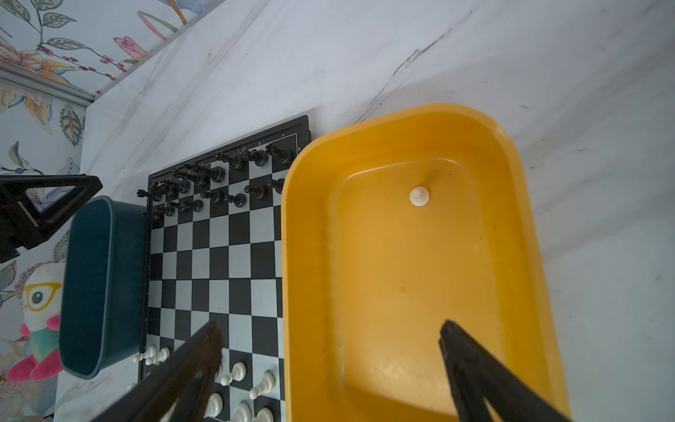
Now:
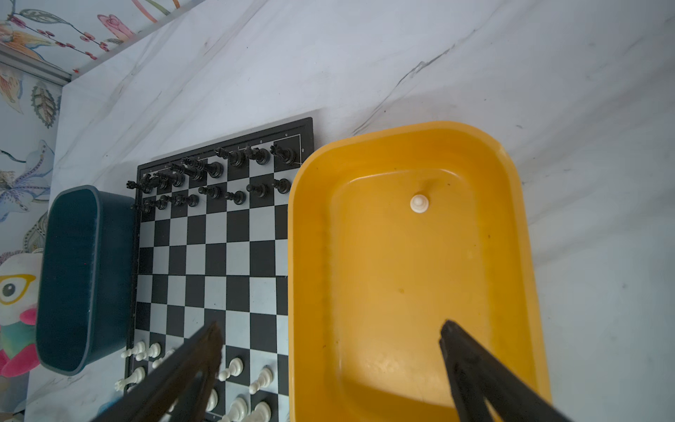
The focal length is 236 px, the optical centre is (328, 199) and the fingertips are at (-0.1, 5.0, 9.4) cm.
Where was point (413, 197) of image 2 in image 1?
[412, 190]
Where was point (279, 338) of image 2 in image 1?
[280, 341]
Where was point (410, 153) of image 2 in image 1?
[407, 142]
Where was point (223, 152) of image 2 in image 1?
[223, 156]
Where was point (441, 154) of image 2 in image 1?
[439, 141]
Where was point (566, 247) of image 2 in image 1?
[583, 237]
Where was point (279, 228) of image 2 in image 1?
[278, 229]
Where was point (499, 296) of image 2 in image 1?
[508, 293]
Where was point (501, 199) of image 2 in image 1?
[503, 184]
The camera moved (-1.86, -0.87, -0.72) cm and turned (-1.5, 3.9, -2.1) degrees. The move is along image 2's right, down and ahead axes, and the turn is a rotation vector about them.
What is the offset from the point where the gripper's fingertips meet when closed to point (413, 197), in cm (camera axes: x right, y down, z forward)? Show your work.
In image 1: (412, 190)
Lens distortion: small
Corrected for the turn = (412, 190) rotated by (1.5, -3.9, 2.1) degrees = (395, 187)
Disparity in x = 395 - 413 = -18 px
Pixels from centre = 395 - 328 = 67 px
Depth = (focal length * move right - pixels from centre * move ahead) / disparity = (236 * (-1.86) - 67 * (-0.72)) / (-18) = (-438.96 - (-48.24)) / (-18) = -390.72 / (-18) = 21.7 cm
Right of the camera = (x - centre x) * depth / focal length = (413 - 328) * 21.7 / 236 = 7.8 cm
Down from the camera = (y - centre y) * depth / focal length = (197 - 199) * 21.7 / 236 = -0.2 cm
Offset = (right, down, depth) - fingertips = (7.8, -0.2, 21.7) - (-0.1, 5.0, 9.4) = (7.9, -5.2, 12.3) cm
Between the fingers? no
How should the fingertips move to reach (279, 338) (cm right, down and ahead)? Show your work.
In image 1: (280, 341)
Lens distortion: small
Corrected for the turn = (280, 341) rotated by (1.5, -3.9, 2.1) degrees = (259, 333)
Disparity in x = 259 - 279 = -20 px
Pixels from centre = 259 - 328 = -69 px
Depth = (focal length * move right - pixels from centre * move ahead) / disparity = (236 * (-1.86) - (-69) * (-0.72)) / (-20) = (-438.96 - 49.68) / (-20) = -488.64 / (-20) = 24.4 cm
Right of the camera ~ -5.1 cm
Down from the camera ~ 13.4 cm
Offset = (right, down, depth) - fingertips = (-5.1, 13.4, 24.4) - (-0.1, 5.0, 9.4) = (-5.0, 8.4, 15.0) cm
Between the fingers? no
